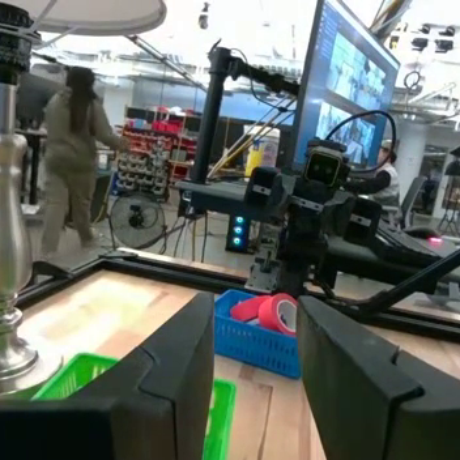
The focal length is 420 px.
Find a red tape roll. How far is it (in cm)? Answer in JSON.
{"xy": [276, 312], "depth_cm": 51.5}
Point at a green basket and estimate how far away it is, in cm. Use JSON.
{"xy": [88, 365], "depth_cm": 37.3}
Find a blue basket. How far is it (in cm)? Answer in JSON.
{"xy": [247, 344], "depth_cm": 50.9}
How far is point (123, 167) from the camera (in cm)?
364.6
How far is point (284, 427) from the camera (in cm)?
40.5
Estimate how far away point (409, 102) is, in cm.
399.8
